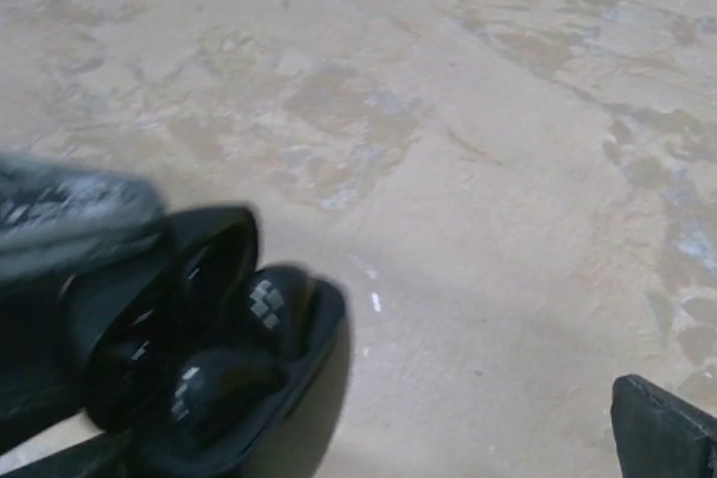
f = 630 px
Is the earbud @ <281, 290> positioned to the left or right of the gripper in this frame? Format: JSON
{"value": "left"}
